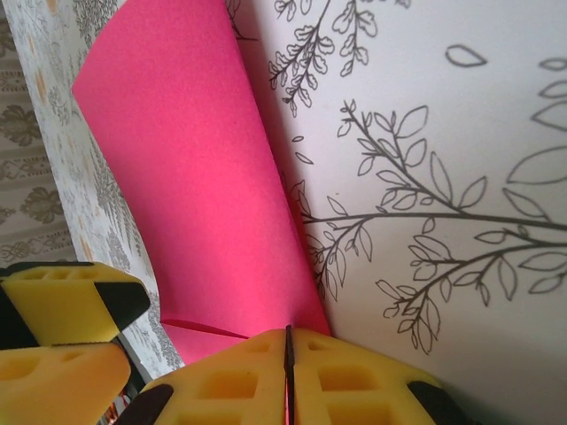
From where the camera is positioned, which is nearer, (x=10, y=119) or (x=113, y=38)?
(x=113, y=38)

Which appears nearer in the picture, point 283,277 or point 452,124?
point 452,124

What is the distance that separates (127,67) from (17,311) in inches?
5.04

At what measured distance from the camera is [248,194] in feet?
0.30

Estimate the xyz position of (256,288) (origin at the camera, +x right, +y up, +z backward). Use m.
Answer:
(-0.009, -0.022, -0.100)

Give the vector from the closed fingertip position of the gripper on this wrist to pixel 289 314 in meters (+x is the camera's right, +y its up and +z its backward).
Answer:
(0.000, 0.008, 0.000)

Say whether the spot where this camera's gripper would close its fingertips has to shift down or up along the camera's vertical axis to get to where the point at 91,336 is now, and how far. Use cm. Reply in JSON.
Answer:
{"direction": "down", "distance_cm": 2.6}

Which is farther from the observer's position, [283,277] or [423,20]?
[283,277]

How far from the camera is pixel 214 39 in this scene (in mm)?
81

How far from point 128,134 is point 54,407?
0.09 m

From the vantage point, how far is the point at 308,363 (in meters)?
0.07

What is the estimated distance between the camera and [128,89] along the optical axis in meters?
0.11

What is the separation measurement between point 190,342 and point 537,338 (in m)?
0.13

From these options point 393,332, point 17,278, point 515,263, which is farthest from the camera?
point 17,278

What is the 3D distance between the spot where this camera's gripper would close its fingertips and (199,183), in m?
0.05

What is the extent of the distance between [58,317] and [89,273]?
24mm

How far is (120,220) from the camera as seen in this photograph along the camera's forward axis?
23.9 cm

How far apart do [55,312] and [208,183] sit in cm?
12.0

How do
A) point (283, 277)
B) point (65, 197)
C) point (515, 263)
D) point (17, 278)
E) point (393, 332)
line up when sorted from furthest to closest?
1. point (65, 197)
2. point (17, 278)
3. point (283, 277)
4. point (393, 332)
5. point (515, 263)

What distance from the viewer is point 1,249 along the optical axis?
59.3 cm

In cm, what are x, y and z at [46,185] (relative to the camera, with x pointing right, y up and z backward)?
(-43.3, 4.8, -61.8)

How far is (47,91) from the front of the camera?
1.179 ft

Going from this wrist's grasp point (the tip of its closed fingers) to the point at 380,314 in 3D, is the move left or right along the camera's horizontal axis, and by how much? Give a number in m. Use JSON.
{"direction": "right", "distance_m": 0.018}

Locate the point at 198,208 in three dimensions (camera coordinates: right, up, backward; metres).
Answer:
(-0.028, 0.001, -0.110)

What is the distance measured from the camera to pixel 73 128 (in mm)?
295

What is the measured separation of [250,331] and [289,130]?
66 millimetres

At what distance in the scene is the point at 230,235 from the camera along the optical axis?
10.1cm
